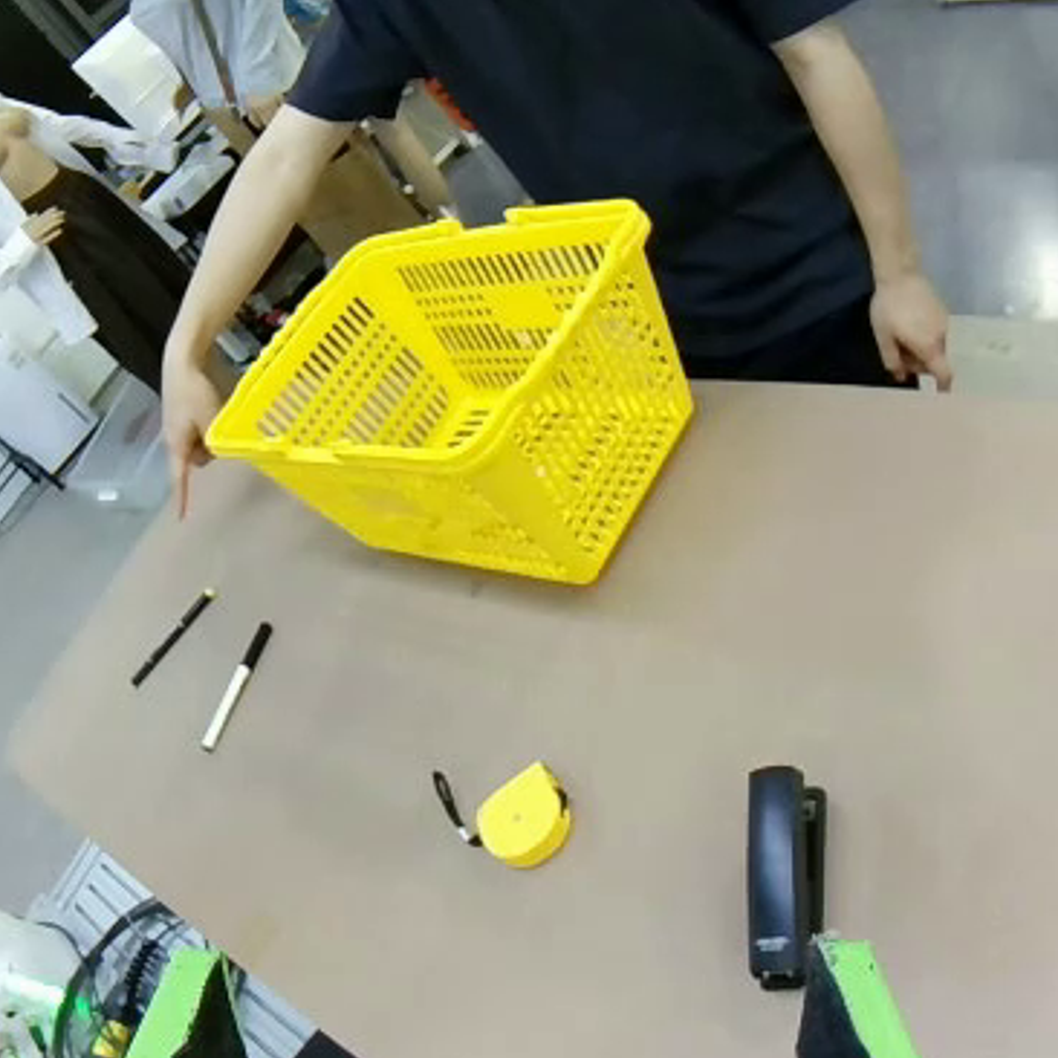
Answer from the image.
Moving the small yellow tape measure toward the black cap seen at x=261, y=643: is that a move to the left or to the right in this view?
Left.

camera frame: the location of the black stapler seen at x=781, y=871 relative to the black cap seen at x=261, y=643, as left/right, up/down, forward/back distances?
Right: 376mm / down: 117mm / back: 451mm.

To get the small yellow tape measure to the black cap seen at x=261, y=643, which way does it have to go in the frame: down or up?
Up.

